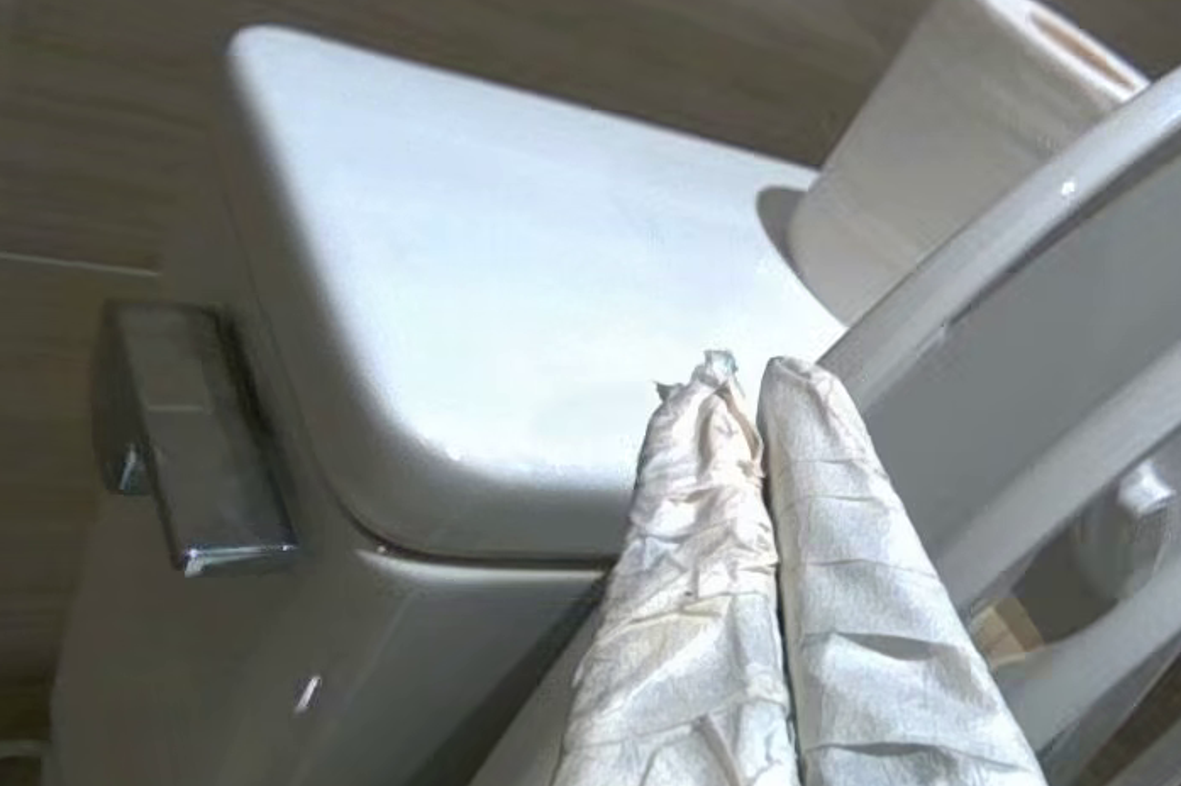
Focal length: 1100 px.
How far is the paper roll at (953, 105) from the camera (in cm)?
34.8
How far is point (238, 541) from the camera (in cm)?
23.3
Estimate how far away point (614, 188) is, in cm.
34.7
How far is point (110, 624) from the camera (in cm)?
37.3
